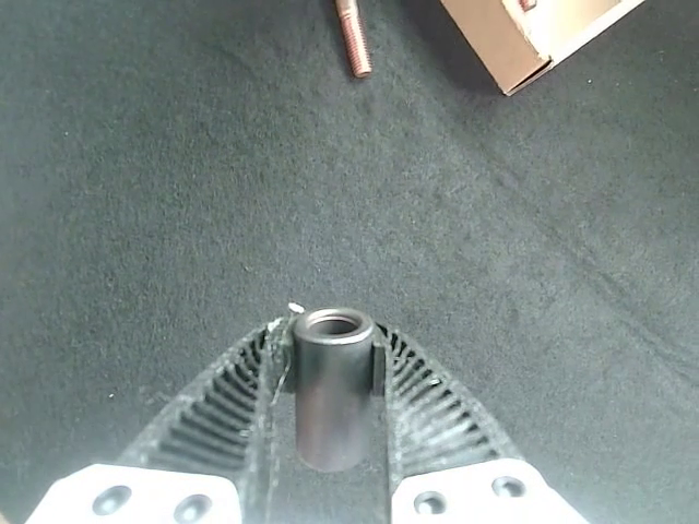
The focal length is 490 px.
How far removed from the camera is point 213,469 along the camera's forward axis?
8.4 cm

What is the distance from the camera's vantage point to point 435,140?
0.267m

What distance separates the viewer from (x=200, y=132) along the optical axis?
23.7 cm

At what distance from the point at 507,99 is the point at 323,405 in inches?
8.83

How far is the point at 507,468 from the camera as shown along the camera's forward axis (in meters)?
0.080

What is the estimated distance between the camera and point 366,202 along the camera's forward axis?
0.253 m

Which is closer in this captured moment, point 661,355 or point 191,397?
point 191,397

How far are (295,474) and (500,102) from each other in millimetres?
222

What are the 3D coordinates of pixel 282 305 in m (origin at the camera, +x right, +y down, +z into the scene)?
(-0.030, 0.024, 0.236)

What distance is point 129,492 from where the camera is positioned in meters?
0.074

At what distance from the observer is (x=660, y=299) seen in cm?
28.9

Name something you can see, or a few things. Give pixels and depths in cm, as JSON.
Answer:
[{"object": "dark grey sleeve", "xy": [331, 393], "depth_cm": 12.0}]

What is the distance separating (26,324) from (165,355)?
5.7 cm

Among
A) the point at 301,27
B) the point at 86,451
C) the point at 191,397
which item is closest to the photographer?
the point at 191,397

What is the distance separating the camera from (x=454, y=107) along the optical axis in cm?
27.2

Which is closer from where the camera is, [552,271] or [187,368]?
[187,368]

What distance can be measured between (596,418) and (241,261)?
206 millimetres

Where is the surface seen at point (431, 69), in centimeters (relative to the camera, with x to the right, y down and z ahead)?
(4.7, -10.1, 27.1)
